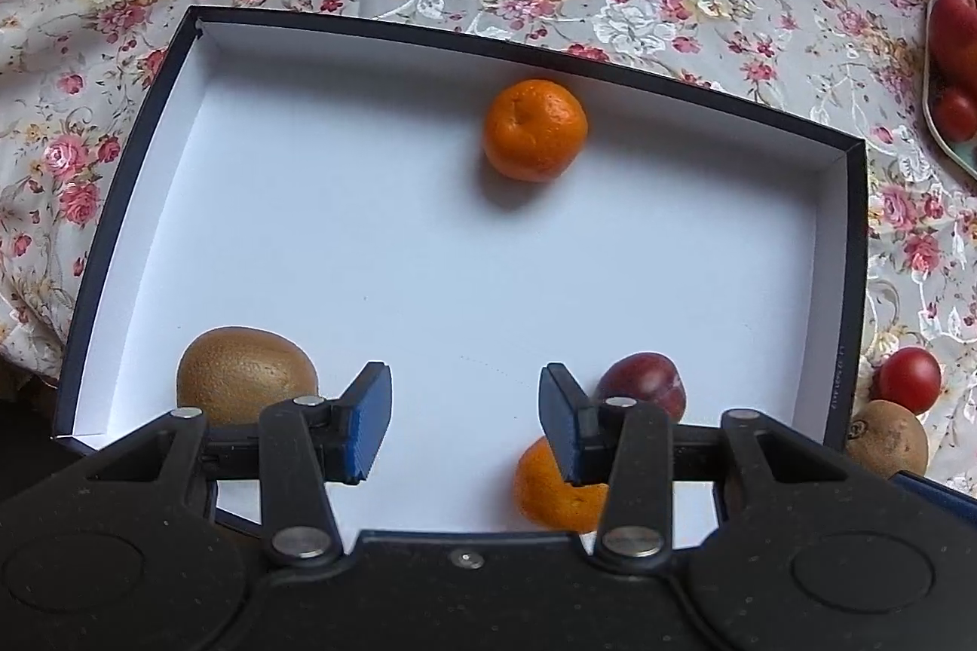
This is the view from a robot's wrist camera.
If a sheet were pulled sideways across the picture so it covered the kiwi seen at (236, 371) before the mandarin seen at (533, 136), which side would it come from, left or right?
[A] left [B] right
[A]
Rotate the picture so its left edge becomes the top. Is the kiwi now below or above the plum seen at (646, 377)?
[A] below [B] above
[B]
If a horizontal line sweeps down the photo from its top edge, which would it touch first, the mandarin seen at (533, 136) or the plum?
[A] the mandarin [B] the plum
[A]
